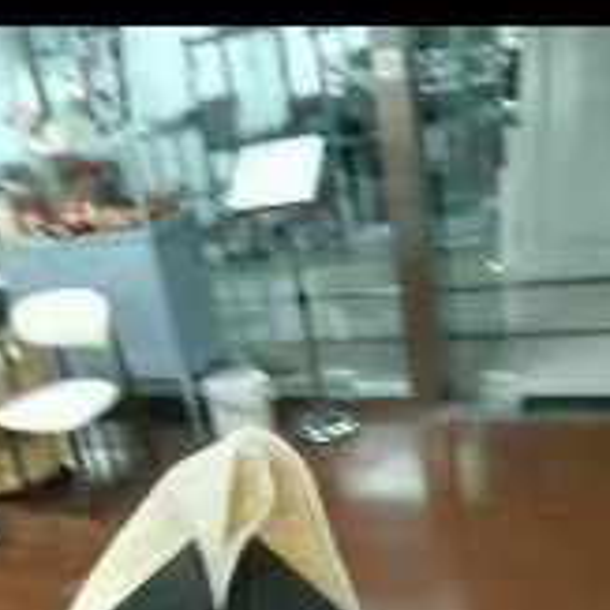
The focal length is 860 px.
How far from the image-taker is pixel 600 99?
326.7 centimetres

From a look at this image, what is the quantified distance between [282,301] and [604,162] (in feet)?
4.255

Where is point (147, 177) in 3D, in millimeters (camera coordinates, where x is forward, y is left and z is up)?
(3576, 652, 528)

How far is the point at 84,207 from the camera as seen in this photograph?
353.8 cm

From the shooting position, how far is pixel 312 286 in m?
3.557

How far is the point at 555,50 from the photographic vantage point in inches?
127.66

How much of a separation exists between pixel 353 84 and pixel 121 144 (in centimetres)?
95.4

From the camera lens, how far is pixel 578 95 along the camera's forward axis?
3.275 m

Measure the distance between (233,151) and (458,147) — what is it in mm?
874

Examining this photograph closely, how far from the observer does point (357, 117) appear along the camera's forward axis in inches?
132.70

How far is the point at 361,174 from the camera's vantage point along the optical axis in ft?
11.157

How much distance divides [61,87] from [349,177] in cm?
125.9

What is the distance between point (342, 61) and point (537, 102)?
2.365 ft

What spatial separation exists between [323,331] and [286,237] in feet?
1.366

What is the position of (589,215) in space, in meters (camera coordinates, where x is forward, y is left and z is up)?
(3.394, -1.055, 0.328)

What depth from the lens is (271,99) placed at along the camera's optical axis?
135.78 inches

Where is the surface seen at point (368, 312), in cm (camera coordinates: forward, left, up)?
(352.4, -25.5, -3.2)

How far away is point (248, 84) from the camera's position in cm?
344.9
